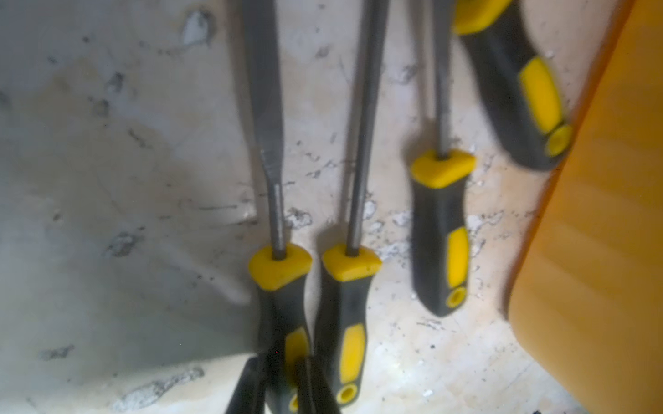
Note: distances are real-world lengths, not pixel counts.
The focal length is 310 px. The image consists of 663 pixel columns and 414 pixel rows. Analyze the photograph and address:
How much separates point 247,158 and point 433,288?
3.07 inches

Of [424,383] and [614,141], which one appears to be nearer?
[614,141]

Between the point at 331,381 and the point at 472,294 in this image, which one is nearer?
the point at 331,381

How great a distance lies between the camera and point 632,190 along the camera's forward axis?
0.367ft

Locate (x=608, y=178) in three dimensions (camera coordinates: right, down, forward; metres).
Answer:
(0.092, -0.009, 0.117)

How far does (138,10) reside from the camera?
0.168 ft

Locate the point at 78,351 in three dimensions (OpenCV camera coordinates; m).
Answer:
(-0.066, 0.035, 0.072)

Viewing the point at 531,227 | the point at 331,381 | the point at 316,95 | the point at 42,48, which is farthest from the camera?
the point at 531,227

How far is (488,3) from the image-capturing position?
7.9 centimetres

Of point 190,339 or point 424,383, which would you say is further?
point 424,383

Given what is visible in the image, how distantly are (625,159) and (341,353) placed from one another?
0.358ft

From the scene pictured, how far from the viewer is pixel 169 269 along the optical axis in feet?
0.24

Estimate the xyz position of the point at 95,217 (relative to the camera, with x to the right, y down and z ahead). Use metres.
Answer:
(-0.053, 0.002, 0.061)

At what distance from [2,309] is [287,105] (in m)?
0.08

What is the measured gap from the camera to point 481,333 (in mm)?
155

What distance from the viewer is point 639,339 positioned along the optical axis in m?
0.11

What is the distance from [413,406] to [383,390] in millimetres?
29

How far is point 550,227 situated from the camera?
0.441 ft

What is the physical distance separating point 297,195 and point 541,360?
0.14 metres

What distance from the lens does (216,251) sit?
78mm

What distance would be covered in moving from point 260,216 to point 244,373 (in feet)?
0.13

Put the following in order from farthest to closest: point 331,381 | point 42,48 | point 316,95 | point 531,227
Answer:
point 531,227
point 331,381
point 316,95
point 42,48

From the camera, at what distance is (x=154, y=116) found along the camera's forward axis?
0.06m
